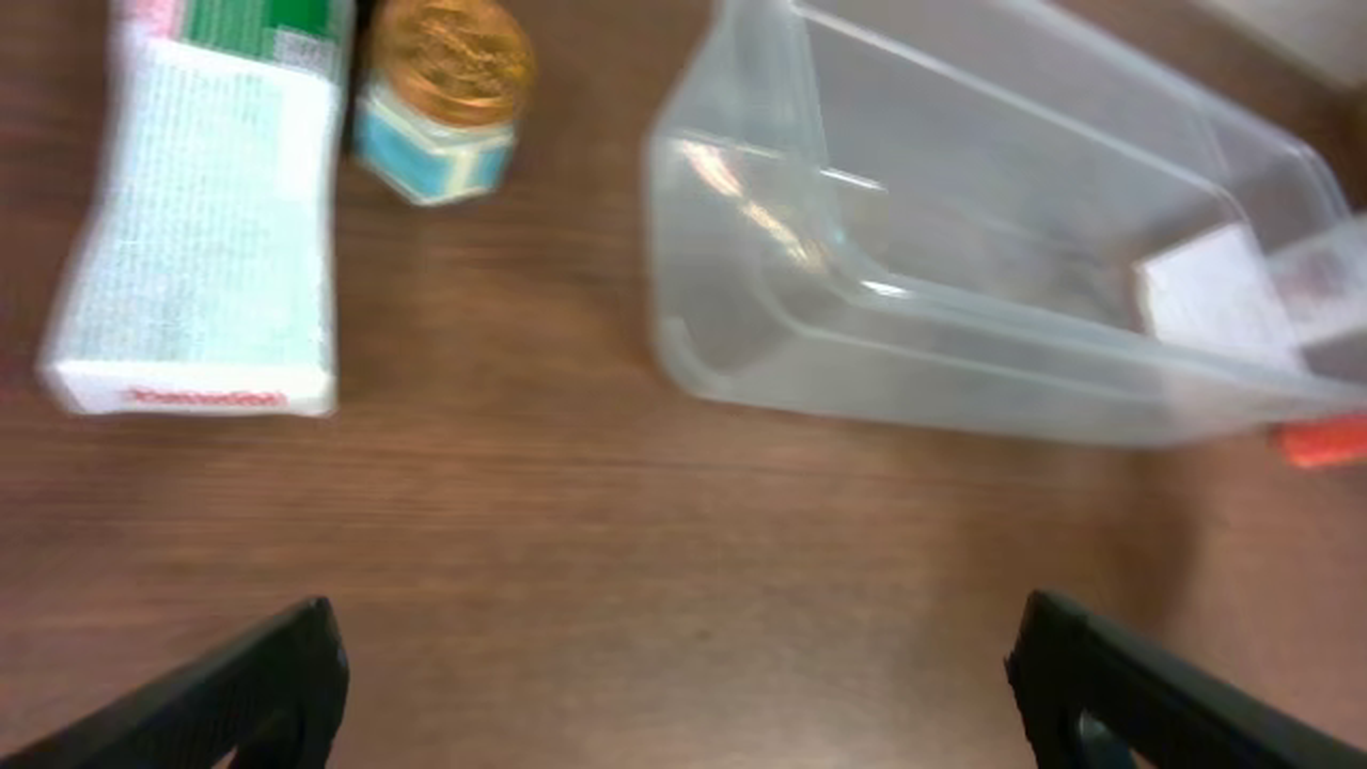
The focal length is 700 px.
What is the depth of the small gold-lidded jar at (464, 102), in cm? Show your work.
Real size: about 4.5 cm
Endpoints: (359, 102), (526, 102)
Apparent size = 526 - 359 = 167 px
Distance from the camera = focal length * real size / apparent size = 700 * 4.5 / 167 = 18.9 cm
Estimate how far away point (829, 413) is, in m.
0.262
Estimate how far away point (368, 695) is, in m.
0.167
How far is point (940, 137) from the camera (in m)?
0.287
